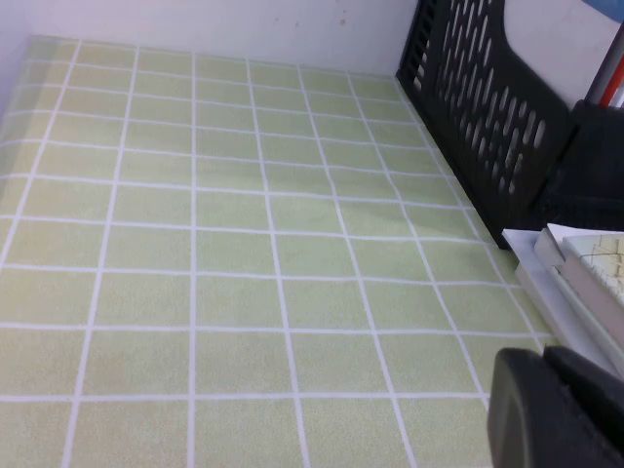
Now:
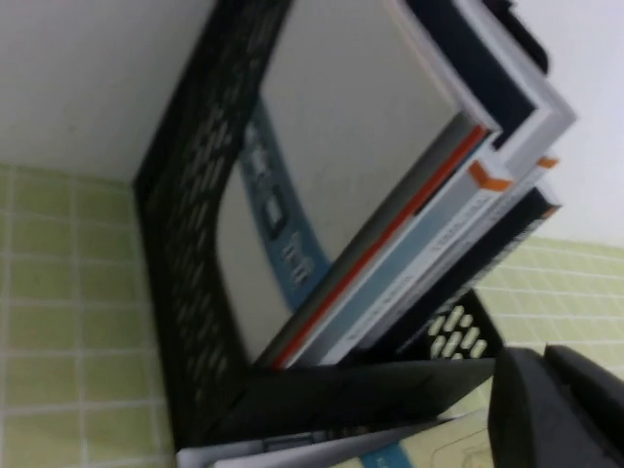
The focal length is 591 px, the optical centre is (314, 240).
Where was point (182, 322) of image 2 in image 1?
[477, 137]
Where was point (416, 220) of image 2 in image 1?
out of view
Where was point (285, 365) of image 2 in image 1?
[614, 104]
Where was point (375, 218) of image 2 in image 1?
out of view
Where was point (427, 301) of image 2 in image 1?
out of view
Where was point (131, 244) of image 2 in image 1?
[406, 112]
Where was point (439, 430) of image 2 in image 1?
out of view
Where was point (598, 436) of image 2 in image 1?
on the gripper
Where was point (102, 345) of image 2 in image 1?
[403, 172]
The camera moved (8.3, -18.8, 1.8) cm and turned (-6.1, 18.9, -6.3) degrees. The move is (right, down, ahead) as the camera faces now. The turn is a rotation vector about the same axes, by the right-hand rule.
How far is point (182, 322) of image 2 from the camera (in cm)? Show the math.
Same point in image 1: (477, 137)
Lens distortion: small
Without the rotation = (477, 137) rotated by (6.1, -18.9, 6.3) degrees = (293, 83)
Shift in y = 83 - 322 = -239 px
Pixels from centre = 83 - 240 = -157 px
Depth = (focal length * move down - pixels from centre * move ahead) / shift = (591 * (-18.8) - (-157) * 1.8) / (-239) = (-11110.8 - (-282.6)) / (-239) = -10828.2 / (-239) = 45.3 cm
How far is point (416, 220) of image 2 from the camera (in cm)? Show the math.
Same point in image 1: out of view, so can't triangulate
Estimated depth ~ 28.5 cm
